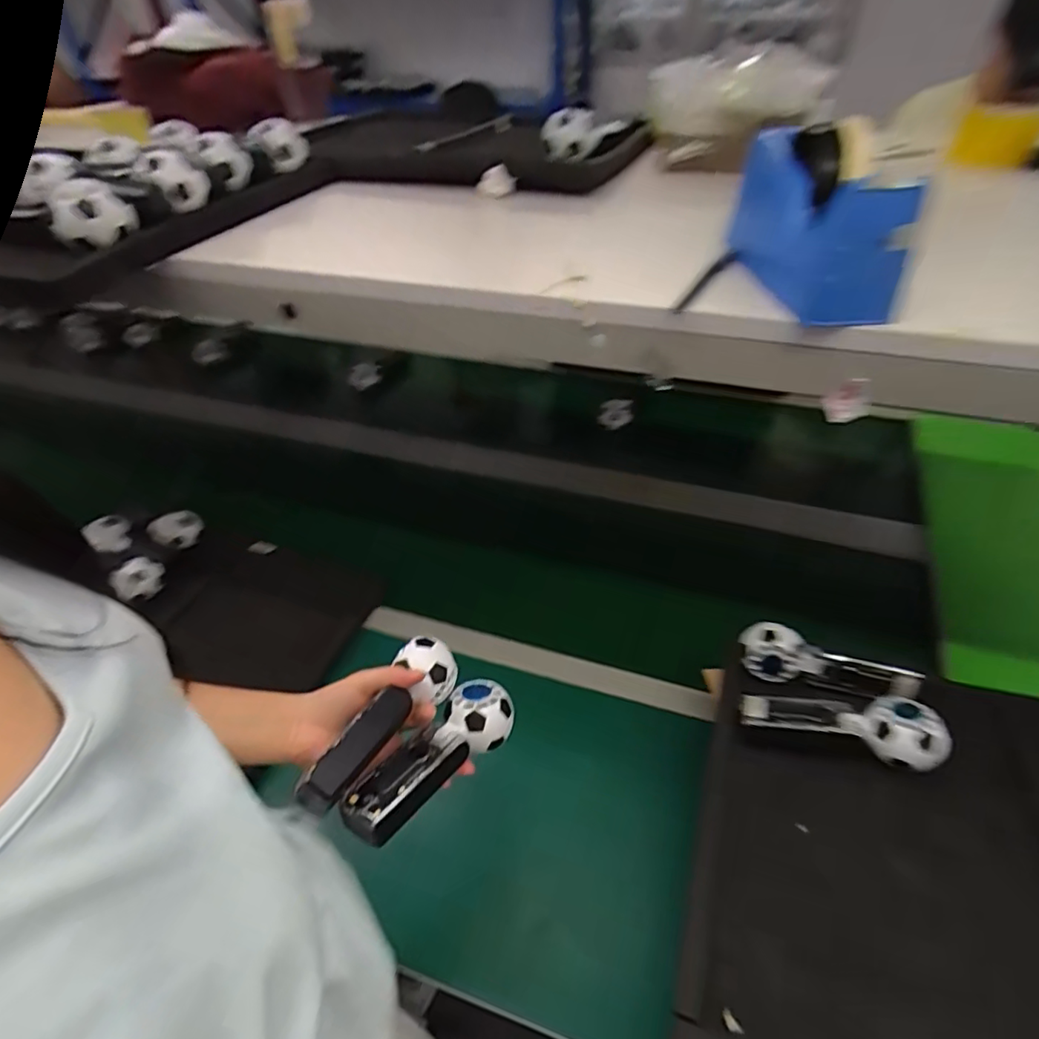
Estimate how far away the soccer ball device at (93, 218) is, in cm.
54.7
